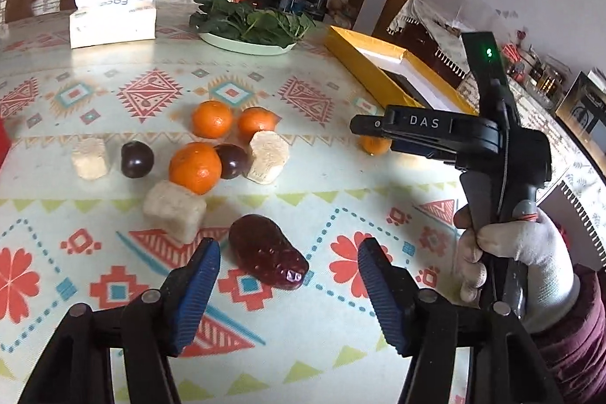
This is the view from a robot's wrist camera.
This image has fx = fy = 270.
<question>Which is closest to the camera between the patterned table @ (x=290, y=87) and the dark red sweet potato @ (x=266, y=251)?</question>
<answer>Closer: the dark red sweet potato</answer>
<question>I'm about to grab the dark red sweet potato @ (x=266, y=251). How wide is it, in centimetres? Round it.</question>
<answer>Around 3 centimetres across.</answer>
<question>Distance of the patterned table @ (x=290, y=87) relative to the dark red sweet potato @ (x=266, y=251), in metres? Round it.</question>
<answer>It's about 0.24 metres.</answer>
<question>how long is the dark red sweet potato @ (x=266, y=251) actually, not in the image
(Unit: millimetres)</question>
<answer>It measures roughly 50 millimetres.</answer>
